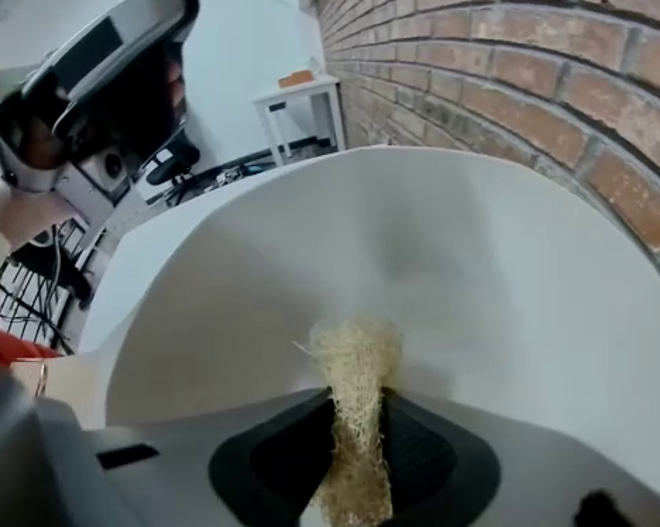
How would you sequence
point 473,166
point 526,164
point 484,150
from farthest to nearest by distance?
point 484,150 > point 526,164 > point 473,166

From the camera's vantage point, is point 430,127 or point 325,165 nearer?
point 325,165

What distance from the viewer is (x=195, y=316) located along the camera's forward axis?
12.9 centimetres

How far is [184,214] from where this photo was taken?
1.206 ft

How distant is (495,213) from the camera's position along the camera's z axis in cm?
13.5

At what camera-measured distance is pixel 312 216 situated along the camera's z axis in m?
0.16

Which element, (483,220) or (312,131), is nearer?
(483,220)

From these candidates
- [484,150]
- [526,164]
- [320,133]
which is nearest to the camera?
[526,164]

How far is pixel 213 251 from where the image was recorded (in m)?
0.14

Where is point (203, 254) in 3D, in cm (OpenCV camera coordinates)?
(-8.2, -0.7, 13.1)

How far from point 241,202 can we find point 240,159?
2741 mm

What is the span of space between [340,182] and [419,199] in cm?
6.2

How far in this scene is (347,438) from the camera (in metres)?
0.08

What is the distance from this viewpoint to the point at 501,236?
137mm

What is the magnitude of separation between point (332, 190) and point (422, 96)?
1.539 feet

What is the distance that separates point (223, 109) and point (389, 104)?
2220mm

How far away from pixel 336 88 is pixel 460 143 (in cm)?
140.0

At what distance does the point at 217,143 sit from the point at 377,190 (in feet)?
9.15

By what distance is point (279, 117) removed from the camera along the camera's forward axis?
2.08 metres

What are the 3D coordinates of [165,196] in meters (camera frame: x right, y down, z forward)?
(-2.112, -0.885, 2.410)

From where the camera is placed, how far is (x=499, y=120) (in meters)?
0.22

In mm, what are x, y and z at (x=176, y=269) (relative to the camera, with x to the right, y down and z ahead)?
(-93, 2, 118)

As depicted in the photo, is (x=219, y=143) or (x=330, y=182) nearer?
(x=330, y=182)
